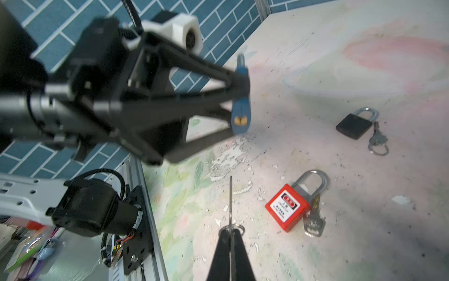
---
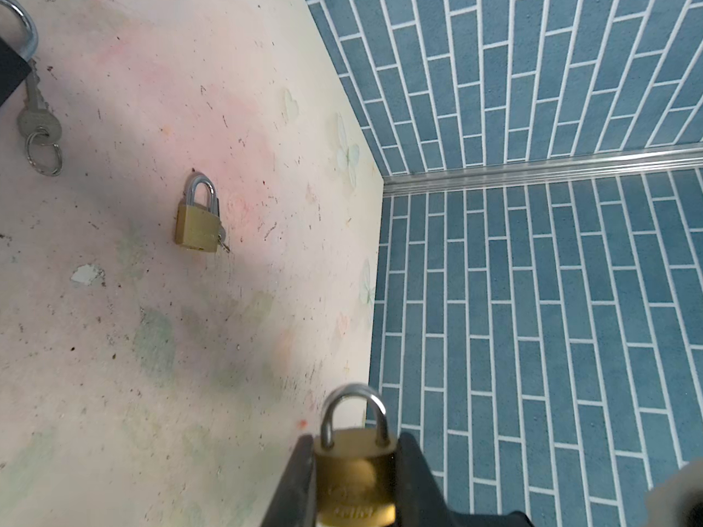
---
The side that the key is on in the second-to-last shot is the right.
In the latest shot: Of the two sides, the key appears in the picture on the left.
